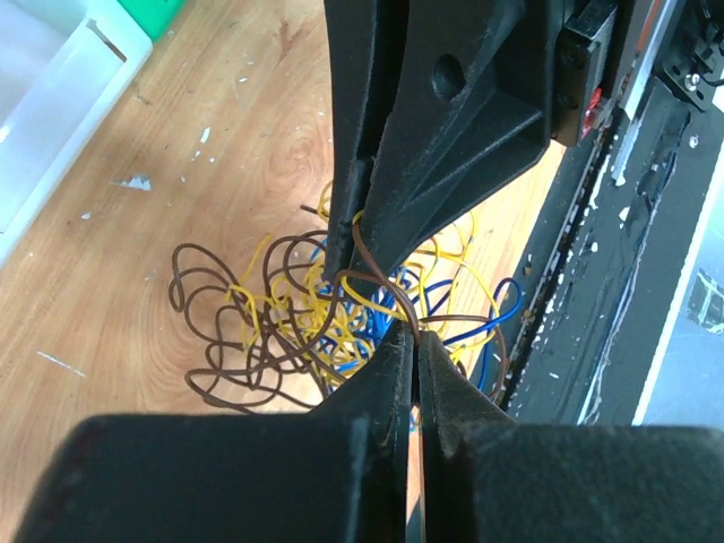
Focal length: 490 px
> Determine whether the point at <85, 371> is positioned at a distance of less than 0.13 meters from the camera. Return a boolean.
false
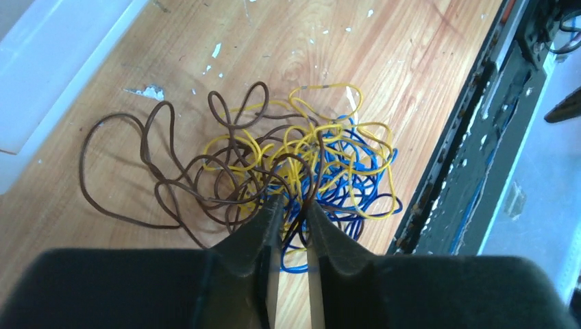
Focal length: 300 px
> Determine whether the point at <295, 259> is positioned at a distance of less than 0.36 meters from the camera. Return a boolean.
true
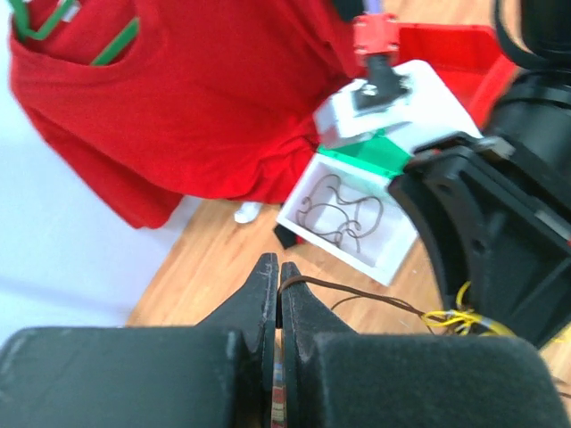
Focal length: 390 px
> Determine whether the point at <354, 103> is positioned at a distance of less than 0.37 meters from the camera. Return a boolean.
true
